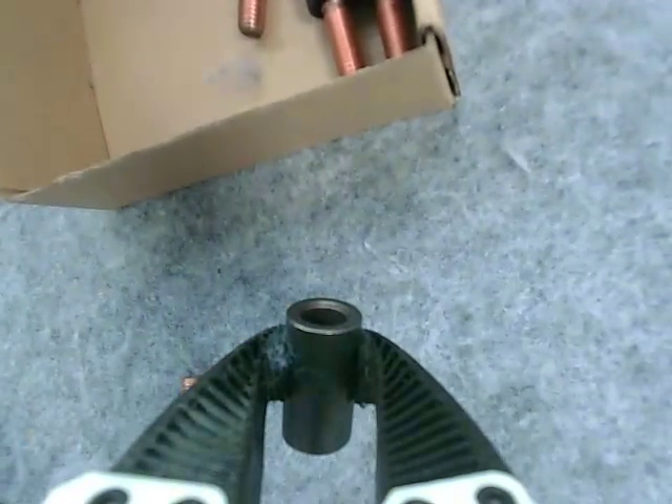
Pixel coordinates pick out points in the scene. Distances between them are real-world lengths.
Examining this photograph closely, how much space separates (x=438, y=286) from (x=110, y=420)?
15.4 centimetres

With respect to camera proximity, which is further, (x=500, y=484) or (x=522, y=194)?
(x=522, y=194)

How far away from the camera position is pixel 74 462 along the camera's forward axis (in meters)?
0.213

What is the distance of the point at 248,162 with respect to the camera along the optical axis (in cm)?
17.4

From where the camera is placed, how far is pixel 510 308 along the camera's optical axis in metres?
0.151

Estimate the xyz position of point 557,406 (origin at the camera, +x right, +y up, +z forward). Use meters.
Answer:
(0.065, -0.048, 0.147)

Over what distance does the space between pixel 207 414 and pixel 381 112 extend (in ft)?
0.335

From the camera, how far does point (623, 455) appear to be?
14.2cm

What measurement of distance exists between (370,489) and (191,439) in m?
0.103

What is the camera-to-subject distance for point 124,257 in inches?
7.95

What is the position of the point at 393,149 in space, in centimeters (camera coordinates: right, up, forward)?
(1.6, 3.5, 16.3)

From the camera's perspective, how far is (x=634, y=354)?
5.53 inches

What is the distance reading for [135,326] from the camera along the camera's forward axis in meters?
0.200

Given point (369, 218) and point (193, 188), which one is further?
point (193, 188)

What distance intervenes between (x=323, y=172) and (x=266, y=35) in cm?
5.6

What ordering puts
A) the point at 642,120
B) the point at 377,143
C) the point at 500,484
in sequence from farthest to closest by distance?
the point at 377,143, the point at 642,120, the point at 500,484

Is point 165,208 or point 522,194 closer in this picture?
point 522,194

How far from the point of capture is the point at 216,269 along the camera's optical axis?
0.187m

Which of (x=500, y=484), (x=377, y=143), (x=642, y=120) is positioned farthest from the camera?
(x=377, y=143)

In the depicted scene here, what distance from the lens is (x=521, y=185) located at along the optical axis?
150 mm

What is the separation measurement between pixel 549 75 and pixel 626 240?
5.5 centimetres

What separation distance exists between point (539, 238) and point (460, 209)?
26 mm

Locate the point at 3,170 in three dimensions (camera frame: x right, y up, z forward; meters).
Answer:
(-0.114, 0.027, 0.157)
